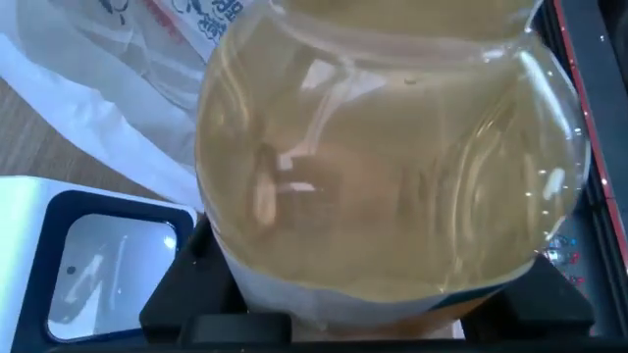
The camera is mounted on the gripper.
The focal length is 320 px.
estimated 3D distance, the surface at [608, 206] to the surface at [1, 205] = 90.1 inches.
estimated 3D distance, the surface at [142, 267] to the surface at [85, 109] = 4.2 inches.
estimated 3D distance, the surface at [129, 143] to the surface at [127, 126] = 0.4 inches.
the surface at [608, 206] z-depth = 65.2 inches.
